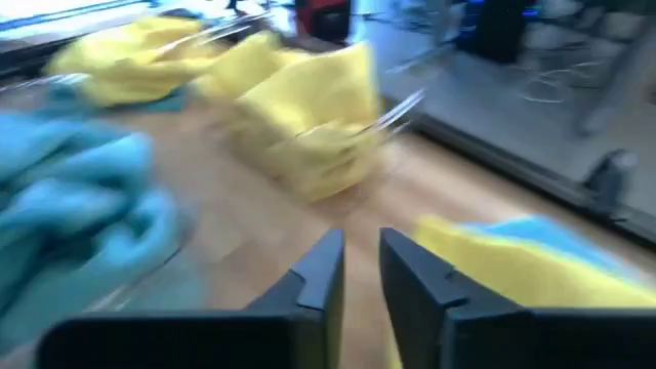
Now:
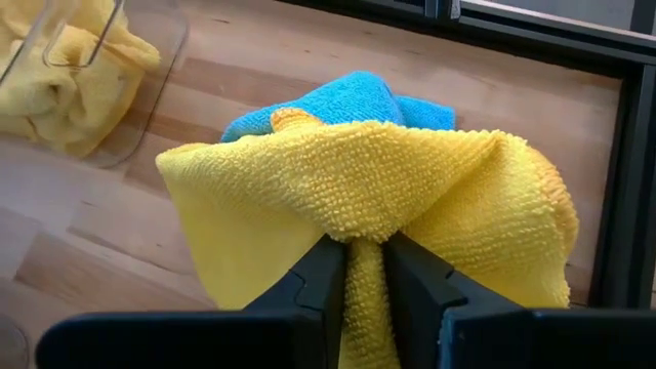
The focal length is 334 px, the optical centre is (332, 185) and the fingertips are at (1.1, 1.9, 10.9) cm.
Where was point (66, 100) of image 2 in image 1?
[342, 160]
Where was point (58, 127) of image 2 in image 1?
[323, 173]
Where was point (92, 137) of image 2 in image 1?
[336, 187]
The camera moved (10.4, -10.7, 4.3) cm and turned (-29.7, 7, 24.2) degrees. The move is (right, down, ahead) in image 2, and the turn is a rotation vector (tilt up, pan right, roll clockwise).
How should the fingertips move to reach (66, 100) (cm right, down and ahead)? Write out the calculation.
Match in image 1: (342, 160)
Lens distortion: small
Without the rotation = (342, 160) rotated by (29.7, -7, -24.2) degrees = (244, -28)
Parallax in x = 244 - 66 = 178 px
Pixels from centre = 244 - 332 = -88 px
Depth = (focal length × move right - pixels from centre × move ahead) / parallax = (334 × 10.4 - (-88) × 4.3) / 178 = (3473.6 - (-378.4)) / 178 = 3852 / 178 = 21.6 cm
Right of the camera ≈ -17.5 cm
Down from the camera ≈ -5.6 cm
From the fingertips = (right, down, depth) - fingertips = (-17.5, -5.6, 21.6) - (1.1, 1.9, 10.9) = (-18.6, -7.5, 10.7) cm
Would the fingertips close on that exact spot? no
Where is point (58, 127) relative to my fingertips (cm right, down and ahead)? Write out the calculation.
Match in image 1: (323, 173)
Lens distortion: small
Without the rotation = (323, 173) rotated by (29.7, -7, -24.2) degrees = (231, -1)
Parallax in x = 231 - 58 = 173 px
Pixels from centre = 231 - 332 = -101 px
Depth = (focal length × move right - pixels from centre × move ahead) / parallax = (334 × 10.4 - (-101) × 4.3) / 173 = (3473.6 - (-434.3)) / 173 = 3907.9 / 173 = 22.6 cm
Right of the camera ≈ -18.8 cm
Down from the camera ≈ -4.0 cm
From the fingertips = (right, down, depth) - fingertips = (-18.8, -4.0, 22.6) - (1.1, 1.9, 10.9) = (-19.9, -5.9, 11.7) cm
Would the fingertips close on that exact spot? no
